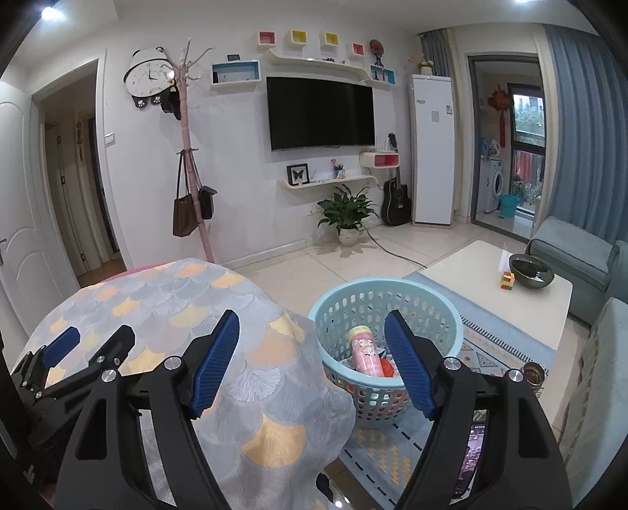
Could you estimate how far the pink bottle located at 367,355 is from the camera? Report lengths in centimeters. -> Roughly 44.0 cm.
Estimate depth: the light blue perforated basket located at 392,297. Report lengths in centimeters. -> Roughly 49.2 cm.
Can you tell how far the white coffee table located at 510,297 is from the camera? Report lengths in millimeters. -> Roughly 715 mm.
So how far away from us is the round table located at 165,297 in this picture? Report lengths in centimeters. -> Roughly 33.0 cm.
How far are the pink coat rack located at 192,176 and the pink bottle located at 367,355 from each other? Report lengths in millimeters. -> Roughly 1438 mm.
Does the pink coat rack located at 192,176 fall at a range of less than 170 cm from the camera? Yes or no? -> Yes.
